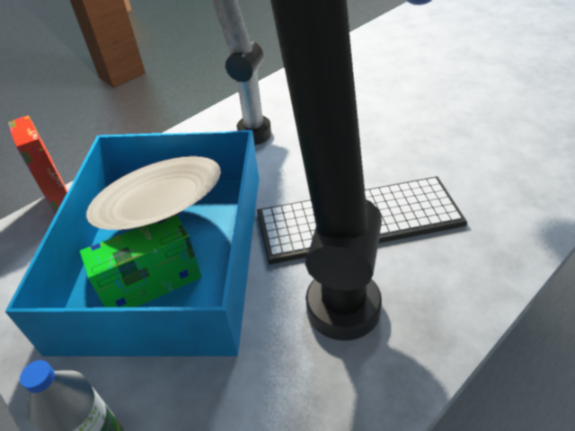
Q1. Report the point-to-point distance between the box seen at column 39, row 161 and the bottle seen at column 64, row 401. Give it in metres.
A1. 0.495 metres

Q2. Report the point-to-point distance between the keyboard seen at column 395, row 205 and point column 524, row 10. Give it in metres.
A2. 0.976 metres

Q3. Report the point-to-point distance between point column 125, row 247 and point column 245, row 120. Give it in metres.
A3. 0.435 metres

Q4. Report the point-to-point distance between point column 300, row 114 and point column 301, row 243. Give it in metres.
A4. 0.383 metres

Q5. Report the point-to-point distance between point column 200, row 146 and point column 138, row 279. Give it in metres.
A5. 0.305 metres

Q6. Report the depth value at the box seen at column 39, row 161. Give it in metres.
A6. 0.864 metres

